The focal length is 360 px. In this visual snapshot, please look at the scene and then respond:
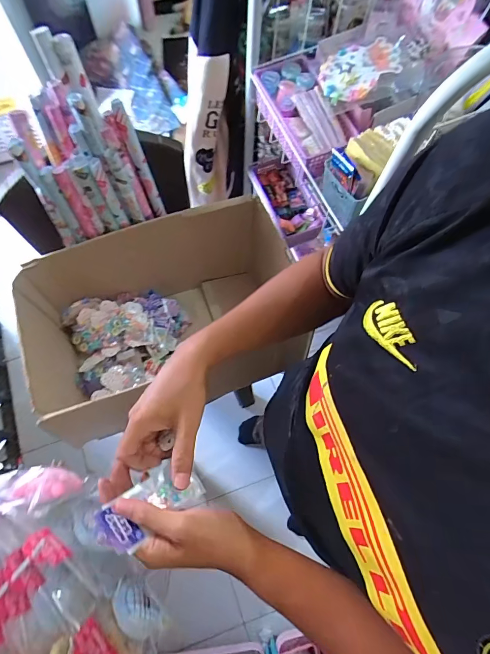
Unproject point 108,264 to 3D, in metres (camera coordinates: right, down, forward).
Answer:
(-0.342, -0.155, 0.883)

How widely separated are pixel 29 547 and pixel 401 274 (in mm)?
440

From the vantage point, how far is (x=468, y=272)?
0.694ft

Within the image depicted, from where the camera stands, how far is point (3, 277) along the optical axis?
60.34 inches

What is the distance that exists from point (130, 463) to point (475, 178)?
0.37 m

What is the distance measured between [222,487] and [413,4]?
137.9 centimetres

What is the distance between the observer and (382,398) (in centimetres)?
25.9

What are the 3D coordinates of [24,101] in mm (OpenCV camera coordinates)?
(-953, -968, 1529)

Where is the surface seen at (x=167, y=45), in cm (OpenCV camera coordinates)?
(-45.4, -162.1, 210.5)

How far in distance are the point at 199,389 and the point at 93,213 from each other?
1.729 ft

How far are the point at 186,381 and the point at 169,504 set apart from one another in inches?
4.95

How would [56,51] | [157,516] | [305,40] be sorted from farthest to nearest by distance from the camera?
[305,40], [56,51], [157,516]

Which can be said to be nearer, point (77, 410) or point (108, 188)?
point (77, 410)

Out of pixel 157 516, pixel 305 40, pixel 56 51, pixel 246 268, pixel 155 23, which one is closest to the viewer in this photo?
pixel 157 516

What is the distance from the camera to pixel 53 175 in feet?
2.05

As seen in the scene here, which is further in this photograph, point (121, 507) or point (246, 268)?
point (246, 268)

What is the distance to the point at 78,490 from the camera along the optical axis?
482 mm

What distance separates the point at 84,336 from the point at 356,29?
90.8 centimetres

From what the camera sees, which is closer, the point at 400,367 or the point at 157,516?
the point at 400,367

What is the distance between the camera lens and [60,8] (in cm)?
171.6

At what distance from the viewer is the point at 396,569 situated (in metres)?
0.27

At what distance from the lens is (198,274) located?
3.424 feet

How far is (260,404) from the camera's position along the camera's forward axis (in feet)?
4.62
